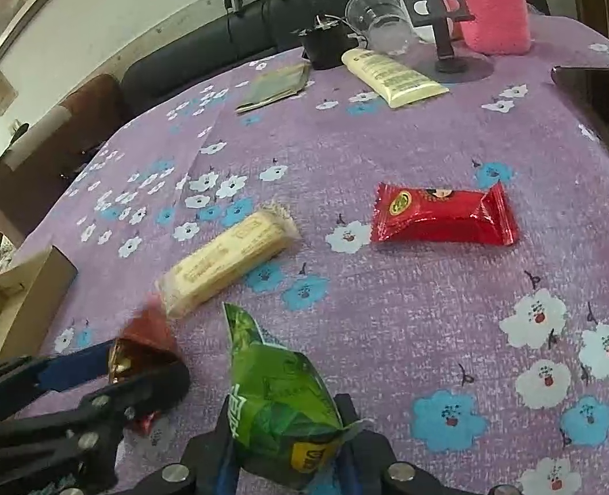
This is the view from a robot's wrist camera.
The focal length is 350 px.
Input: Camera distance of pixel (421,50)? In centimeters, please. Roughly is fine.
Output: 35
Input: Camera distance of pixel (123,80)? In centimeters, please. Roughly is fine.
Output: 145
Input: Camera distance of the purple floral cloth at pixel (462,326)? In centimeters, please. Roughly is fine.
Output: 12
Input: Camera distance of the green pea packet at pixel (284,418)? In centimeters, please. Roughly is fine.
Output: 8
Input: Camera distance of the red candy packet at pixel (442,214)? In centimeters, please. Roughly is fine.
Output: 15
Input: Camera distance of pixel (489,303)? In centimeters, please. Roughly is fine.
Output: 13
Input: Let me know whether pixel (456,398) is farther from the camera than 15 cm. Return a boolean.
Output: False
